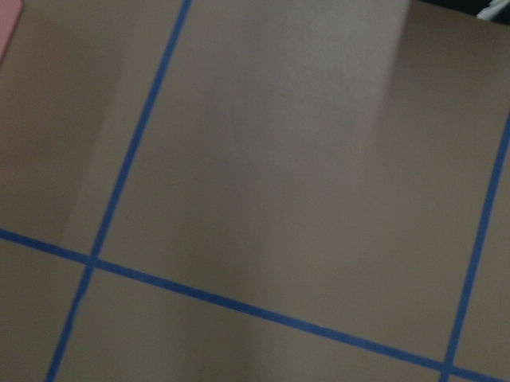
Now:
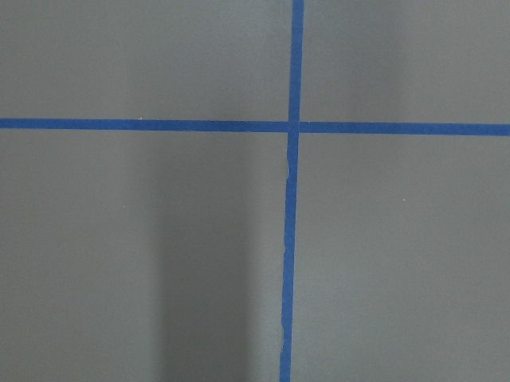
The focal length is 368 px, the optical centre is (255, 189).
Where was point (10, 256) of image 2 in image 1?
out of view
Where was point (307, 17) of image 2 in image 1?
[479, 284]
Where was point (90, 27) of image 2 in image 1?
[302, 240]
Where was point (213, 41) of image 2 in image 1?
[401, 282]
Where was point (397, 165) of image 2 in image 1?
out of view
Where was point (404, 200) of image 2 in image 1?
out of view
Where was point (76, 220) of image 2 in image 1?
out of view
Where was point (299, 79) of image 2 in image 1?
[463, 333]
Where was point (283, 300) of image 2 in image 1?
out of view
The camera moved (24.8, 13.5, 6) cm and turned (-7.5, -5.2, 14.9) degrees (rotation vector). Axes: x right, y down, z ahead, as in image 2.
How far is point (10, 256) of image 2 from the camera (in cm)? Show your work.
Match in image 1: out of view, so can't triangulate
Depth ≈ 36.1 cm
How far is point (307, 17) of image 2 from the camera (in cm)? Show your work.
Match in image 1: (479, 284)
Lens distortion: small
Without the rotation = (479, 284) rotated by (7.5, 5.2, -14.9) degrees = (535, 171)
Shift in x = 535 - 307 = 228 px
Pixels from centre = 535 - 255 = 280 px
Depth = (focal length · move right - pixels from centre · move ahead) / shift = (368 · 24.8 - 280 · 6) / 228 = (9126.4 - 1680) / 228 = 7446.4 / 228 = 32.7 cm
